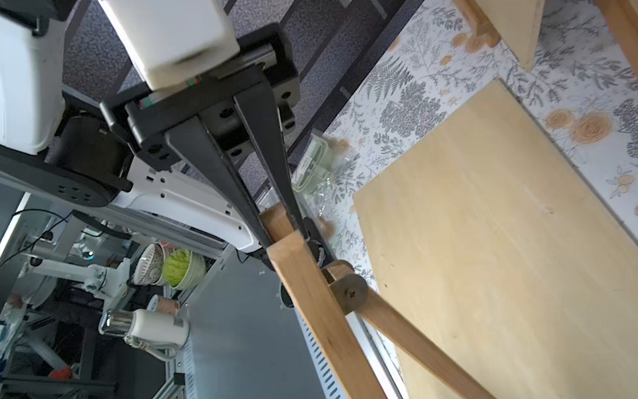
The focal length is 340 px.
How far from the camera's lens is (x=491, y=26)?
1.702 feet

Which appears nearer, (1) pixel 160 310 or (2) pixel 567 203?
(2) pixel 567 203

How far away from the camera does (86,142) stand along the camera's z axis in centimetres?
39.2

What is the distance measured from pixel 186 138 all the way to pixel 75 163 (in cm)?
27.5

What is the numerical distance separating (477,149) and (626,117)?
0.559 feet

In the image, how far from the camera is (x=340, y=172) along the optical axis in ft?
2.29

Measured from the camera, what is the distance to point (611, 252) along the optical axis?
0.32m

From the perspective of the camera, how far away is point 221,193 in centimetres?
18.9

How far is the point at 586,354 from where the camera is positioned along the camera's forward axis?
0.30m

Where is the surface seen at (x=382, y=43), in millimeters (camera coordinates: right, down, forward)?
(147, -318, 772)

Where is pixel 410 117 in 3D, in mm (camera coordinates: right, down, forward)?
(171, -138, 619)

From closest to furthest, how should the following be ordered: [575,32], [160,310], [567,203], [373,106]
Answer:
[567,203], [575,32], [373,106], [160,310]

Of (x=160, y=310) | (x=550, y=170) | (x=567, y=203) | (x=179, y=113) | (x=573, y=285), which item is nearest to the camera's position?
(x=179, y=113)

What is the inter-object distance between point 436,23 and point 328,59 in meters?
0.24

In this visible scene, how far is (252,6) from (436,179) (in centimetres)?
46.5

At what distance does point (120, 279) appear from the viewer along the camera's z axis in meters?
1.22

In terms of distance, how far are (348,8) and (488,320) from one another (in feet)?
2.10

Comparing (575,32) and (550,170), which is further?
(575,32)

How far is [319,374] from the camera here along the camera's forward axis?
526mm

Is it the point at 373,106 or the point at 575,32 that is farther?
the point at 373,106

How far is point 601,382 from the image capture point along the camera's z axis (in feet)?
0.92

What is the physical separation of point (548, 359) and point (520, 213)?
0.16 m

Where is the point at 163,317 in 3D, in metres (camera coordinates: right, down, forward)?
(-0.379, 0.276, 0.844)
